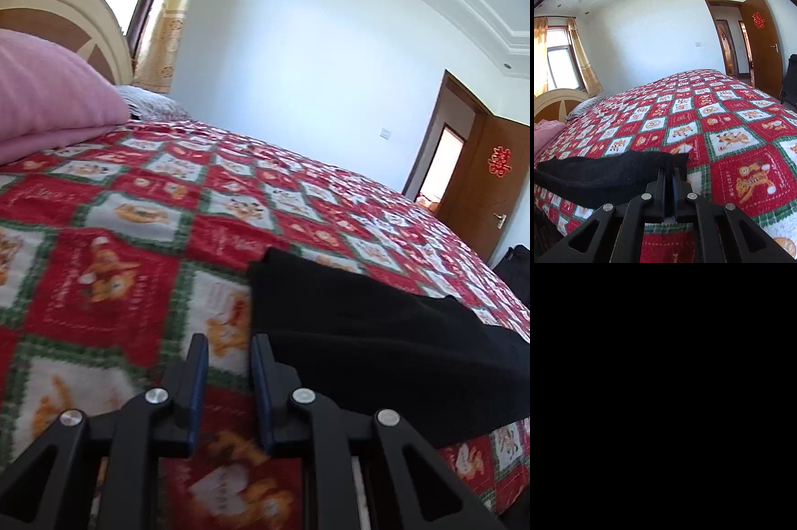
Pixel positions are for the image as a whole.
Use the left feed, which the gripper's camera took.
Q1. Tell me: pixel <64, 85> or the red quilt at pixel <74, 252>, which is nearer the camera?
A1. The red quilt at pixel <74, 252>.

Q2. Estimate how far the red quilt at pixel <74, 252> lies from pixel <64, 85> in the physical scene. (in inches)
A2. 12.2 inches.

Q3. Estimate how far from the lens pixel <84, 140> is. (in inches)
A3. 15.7 inches.

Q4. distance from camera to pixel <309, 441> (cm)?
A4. 6.2 centimeters.

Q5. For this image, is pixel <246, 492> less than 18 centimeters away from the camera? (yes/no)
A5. Yes.

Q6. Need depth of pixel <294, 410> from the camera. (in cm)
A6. 7.4 centimeters.

